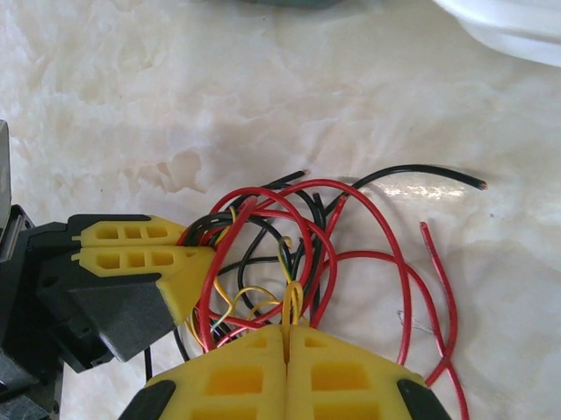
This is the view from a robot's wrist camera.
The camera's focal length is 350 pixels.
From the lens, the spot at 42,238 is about 16.0 cm away.
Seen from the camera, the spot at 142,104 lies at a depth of 23.7 cm.
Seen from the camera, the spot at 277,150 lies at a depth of 18.7 cm.
